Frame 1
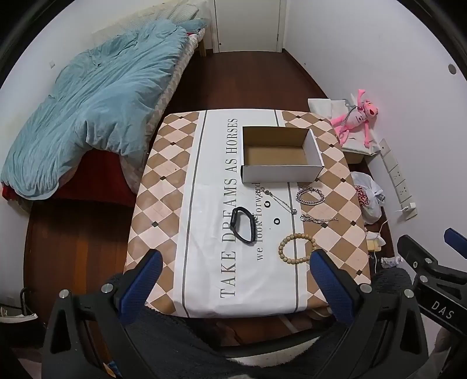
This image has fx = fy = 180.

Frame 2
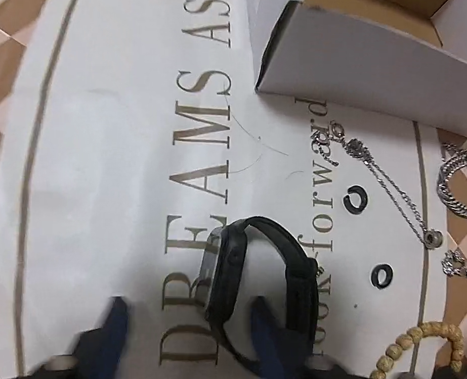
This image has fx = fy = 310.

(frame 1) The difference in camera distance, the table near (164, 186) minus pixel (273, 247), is 66 millimeters.
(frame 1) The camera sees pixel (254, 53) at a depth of 1808 millimeters.
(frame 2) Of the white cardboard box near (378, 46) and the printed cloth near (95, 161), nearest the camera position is the white cardboard box.
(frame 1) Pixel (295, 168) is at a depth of 364 millimeters.
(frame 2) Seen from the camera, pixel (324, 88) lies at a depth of 155 millimeters.
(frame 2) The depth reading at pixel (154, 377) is 124 millimeters.
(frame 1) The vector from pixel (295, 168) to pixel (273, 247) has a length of 174 millimeters.
